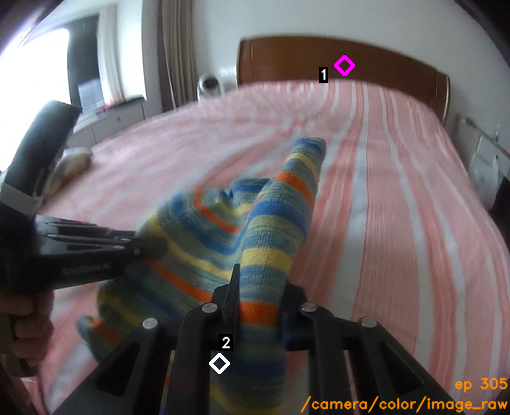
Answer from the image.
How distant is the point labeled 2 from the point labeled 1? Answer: It comes to 164.2 cm.
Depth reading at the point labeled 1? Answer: I'd say 99.8 cm.
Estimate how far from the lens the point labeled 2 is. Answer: The camera is 7.4 cm from the point labeled 2.
